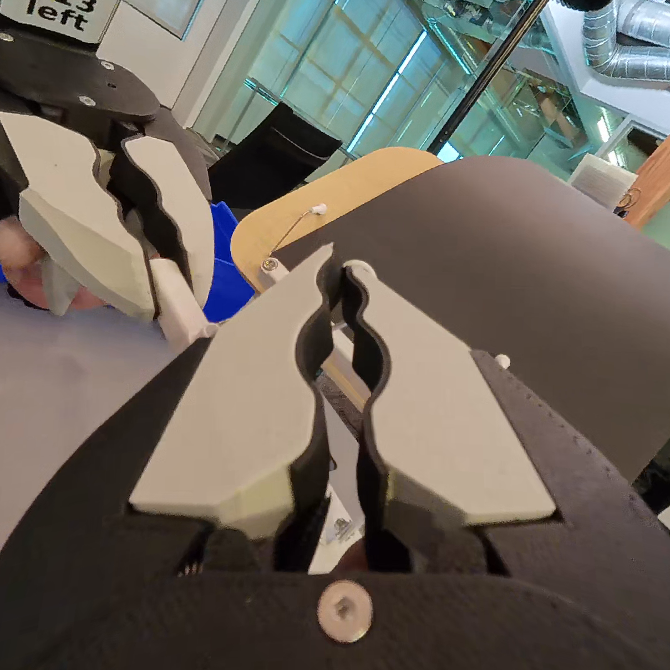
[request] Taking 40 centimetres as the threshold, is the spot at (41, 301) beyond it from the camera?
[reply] No.
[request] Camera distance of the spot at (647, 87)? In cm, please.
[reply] 333.0
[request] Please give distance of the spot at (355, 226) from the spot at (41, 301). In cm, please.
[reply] 24.2
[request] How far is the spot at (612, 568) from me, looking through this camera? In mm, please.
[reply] 59
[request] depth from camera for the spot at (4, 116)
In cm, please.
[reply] 15.6
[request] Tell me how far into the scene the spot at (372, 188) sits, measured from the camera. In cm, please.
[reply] 41.4
